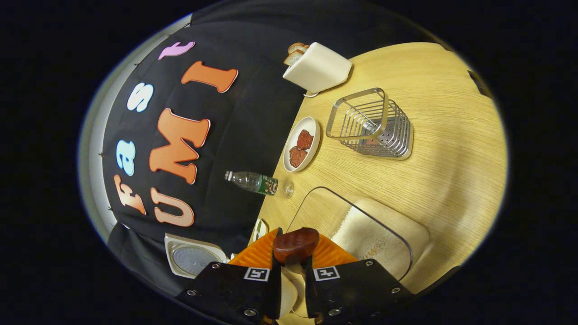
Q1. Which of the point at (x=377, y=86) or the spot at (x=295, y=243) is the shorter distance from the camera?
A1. Comparing the point at (x=377, y=86) with the spot at (x=295, y=243), the nearer to the camera is the spot at (x=295, y=243).

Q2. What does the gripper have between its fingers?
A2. The gripper is holding a reddish-brown, rounded object between its orange fingers.

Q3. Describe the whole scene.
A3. A gripper with orange fingers reaches over a light wooden table that holds a white container with bread-like pieces in it, a wire basket, a white dish of reddish food, a bottle and a clear-edged tray or board. Behind the table is a black cloth with large colourful letters spelling "Fast UMI". The view is circular, with black around the edges.

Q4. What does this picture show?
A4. It shows a fisheye view of a gripper working over a wooden table set with food and kitchen items, beside a black cloth with colourful letters.

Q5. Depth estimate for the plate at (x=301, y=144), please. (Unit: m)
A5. Looking through the camera, the plate at (x=301, y=144) is about 0.480 metres away.

